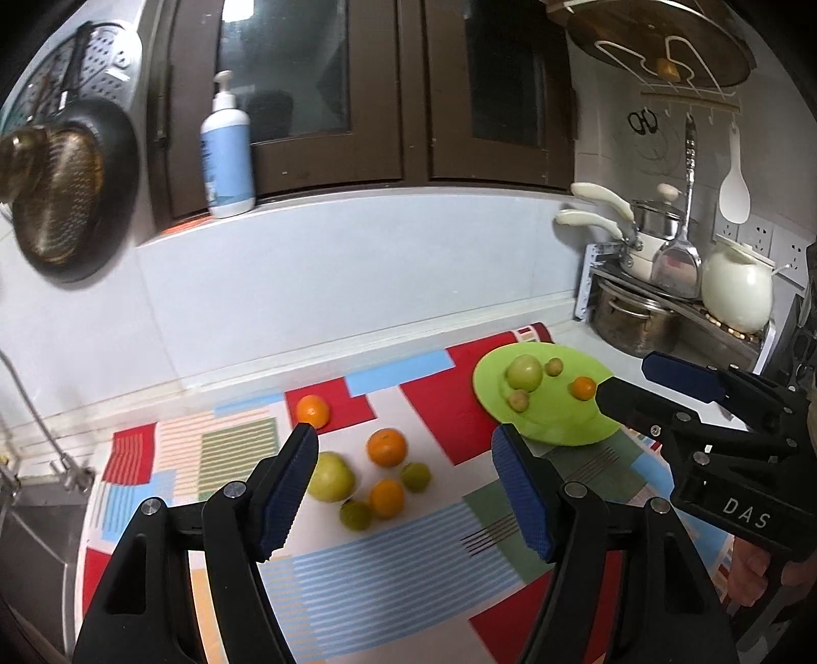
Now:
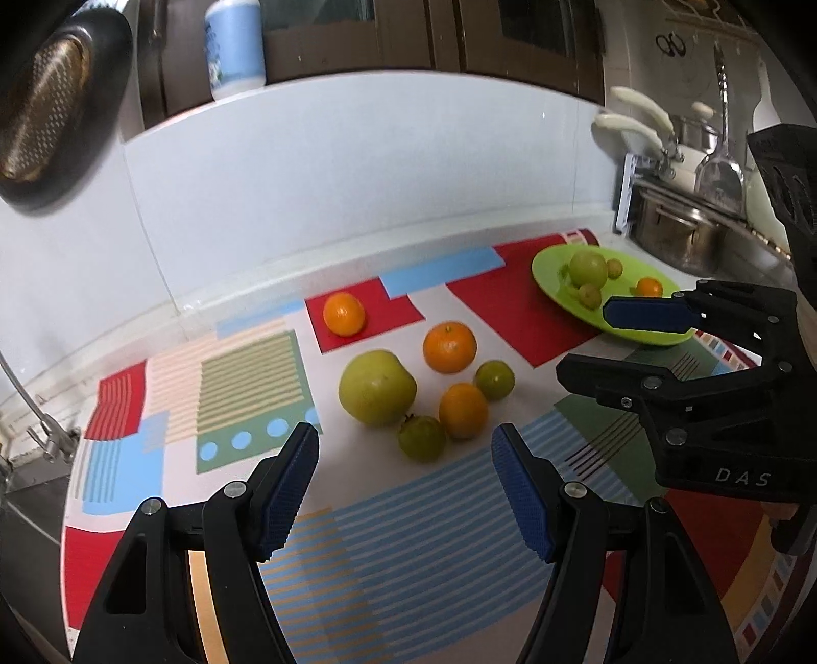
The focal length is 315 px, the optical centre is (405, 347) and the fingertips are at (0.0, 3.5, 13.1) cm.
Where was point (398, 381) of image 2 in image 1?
[340, 476]
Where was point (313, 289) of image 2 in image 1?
[291, 384]
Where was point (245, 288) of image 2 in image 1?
[237, 379]
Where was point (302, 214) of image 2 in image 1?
[284, 323]
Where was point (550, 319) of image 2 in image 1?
[479, 422]
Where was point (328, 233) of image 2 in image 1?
[306, 338]
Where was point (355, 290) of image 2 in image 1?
[325, 388]
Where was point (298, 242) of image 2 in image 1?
[281, 344]
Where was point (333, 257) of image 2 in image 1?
[309, 358]
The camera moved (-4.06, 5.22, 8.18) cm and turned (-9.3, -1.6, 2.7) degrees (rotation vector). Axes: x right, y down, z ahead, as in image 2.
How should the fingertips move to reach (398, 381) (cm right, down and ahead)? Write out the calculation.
Match in image 1: (340, 476)
Lens distortion: too large to triangulate
Depth by eye ≈ 19.4 cm
Right of the camera = (x − centre x) × depth ÷ focal length = (398 − 405) × 19.4 ÷ 315 = -0.4 cm
Down from the camera = (y − centre y) × depth ÷ focal length = (381 − 347) × 19.4 ÷ 315 = 2.1 cm
From the fingertips = (right, down, depth) − fingertips = (-0.4, 2.1, 19.4) − (0.0, 3.5, 13.1) = (-0.4, -1.4, 6.3) cm
If I closed now, would that point be between the fingertips? no
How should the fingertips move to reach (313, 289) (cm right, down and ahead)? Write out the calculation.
Match in image 1: (291, 384)
Lens distortion: too large to triangulate
Depth by eye ≈ 33.0 cm
Right of the camera ≈ -10.1 cm
Down from the camera ≈ -6.3 cm
From the fingertips = (right, down, depth) − fingertips = (-10.1, -6.3, 33.0) − (0.0, 3.5, 13.1) = (-10.1, -9.8, 19.9) cm
If I closed now, would that point be between the fingertips? no
